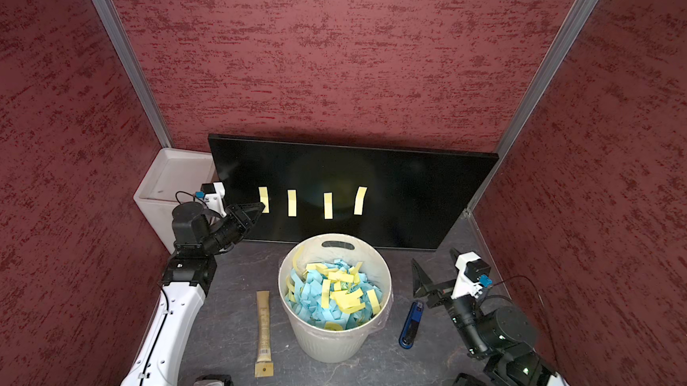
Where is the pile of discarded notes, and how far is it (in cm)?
(334, 294), 70.2 cm
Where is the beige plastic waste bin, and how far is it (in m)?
(324, 345), 0.687 m
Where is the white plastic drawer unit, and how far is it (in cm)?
(173, 179), 98.8 cm
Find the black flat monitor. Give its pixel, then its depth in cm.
(391, 194), 123.6 cm
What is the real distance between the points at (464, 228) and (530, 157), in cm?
34.7
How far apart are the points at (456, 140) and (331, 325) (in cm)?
79.6
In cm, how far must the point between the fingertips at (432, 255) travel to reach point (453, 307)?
12.0
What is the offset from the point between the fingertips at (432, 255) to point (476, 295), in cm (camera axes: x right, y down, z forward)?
3.7, 6.1, -11.0
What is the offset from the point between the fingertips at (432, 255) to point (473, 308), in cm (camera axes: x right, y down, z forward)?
4.1, 9.1, -9.0
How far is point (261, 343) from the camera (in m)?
0.853
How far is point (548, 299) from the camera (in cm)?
84.8
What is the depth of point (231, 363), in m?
0.826
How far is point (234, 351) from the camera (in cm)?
84.9
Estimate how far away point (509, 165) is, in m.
1.027
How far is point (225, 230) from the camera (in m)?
0.620
